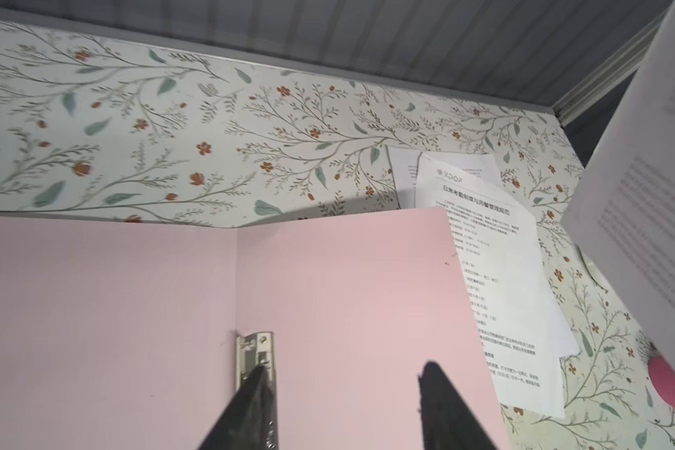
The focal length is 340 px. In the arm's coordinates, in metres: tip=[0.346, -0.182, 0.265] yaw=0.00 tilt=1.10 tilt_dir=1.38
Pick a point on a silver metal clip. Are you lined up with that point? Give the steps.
Silver metal clip: pixel (253, 347)
Where the gripper would land if lowered straight down: (236, 421)
Error right in the image: about 0.004 m
Error up in the image: about 0.052 m
Image right, in the arm's axes = (cos(yaw), sin(yaw)) = (cos(0.00), sin(0.00)) = (1.000, 0.000)
Image up, in the arm's axes = (-sin(yaw), cos(yaw)) = (0.000, 1.000)
Move = error right * image right + error up * image up = 0.004 * (1.000, 0.000) + 0.052 * (0.000, 1.000) = (0.004, 0.052) m
New position = tip + move = (0.346, -0.182) + (0.004, 0.052) = (0.350, -0.130) m
Length of the move = sqrt(0.004^2 + 0.052^2) = 0.052 m
Lined up (within 0.02 m)? 0.052 >= 0.02, so no
